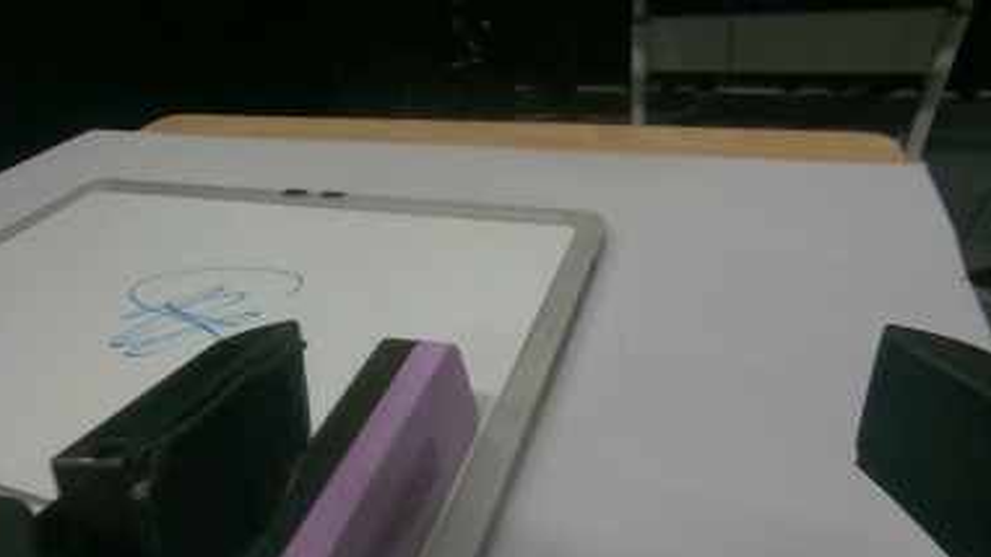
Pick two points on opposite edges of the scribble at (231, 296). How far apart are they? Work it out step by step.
Real span ~ 10.3 cm
Endpoints: (126, 321), (303, 280)
Apparent span = sqrt((303 - 126)**2 + (321 - 280)**2) = 182 px
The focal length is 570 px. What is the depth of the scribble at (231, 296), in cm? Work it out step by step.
Distance from the camera = focal length * real span / apparent span = 570 * 10.3 / 182 = 32.3 cm
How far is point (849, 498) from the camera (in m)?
0.200
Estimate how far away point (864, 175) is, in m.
0.363
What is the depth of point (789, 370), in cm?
24.7
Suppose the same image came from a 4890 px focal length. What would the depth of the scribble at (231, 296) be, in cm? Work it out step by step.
Distance from the camera = focal length * real span / apparent span = 4890 * 10.3 / 182 = 276.7 cm
